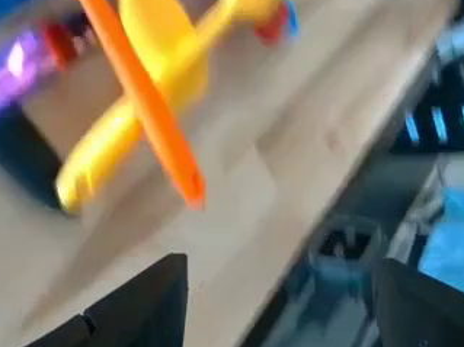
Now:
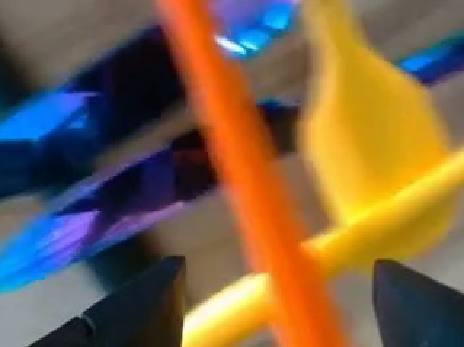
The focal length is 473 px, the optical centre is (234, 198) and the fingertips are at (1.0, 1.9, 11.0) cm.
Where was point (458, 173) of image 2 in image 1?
[203, 36]
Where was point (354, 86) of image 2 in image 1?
out of view
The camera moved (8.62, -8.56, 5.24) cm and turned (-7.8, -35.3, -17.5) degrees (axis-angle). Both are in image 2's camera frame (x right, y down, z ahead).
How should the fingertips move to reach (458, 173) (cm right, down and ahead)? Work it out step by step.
Match in image 1: (203, 36)
Lens distortion: small
With the camera's turn undone = (203, 36) rotated by (7.8, 35.3, 17.5) degrees = (614, -35)
Disparity in y = -35 - 173 = -208 px
Pixels from centre = -35 - 198 = -233 px
Depth = (focal length · move down - pixels from centre · move ahead) / disparity = (473 · (-8.56) - (-233) · 5.24) / (-208) = (-4048.88 - (-1220.92)) / (-208) = -2827.96 / (-208) = 13.6 cm
Right of the camera = (x - centre x) · depth / focal length = (458 - 234) · 13.6 / 473 = 6.4 cm
Down from the camera = (y - centre y) · depth / focal length = (173 - 198) · 13.6 / 473 = -0.7 cm
From the fingertips = (right, down, depth) - fingertips = (6.4, -0.7, 13.6) - (1.0, 1.9, 11.0) = (5.4, -2.6, 2.6) cm
Between the fingers? no
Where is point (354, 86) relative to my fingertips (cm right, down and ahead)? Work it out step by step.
Match in image 1: out of view, so can't triangulate
Estimated depth ≈ 12.9 cm
Right of the camera = (x - centre x) · depth / focal length = (354 - 234) · 12.9 / 473 = 3.3 cm
Down from the camera = (y - centre y) · depth / focal length = (86 - 198) · 12.9 / 473 = -3.1 cm
From the fingertips = (right, down, depth) - fingertips = (3.3, -3.1, 12.9) - (1.0, 1.9, 11.0) = (2.3, -5.0, 1.9) cm
Between the fingers? no
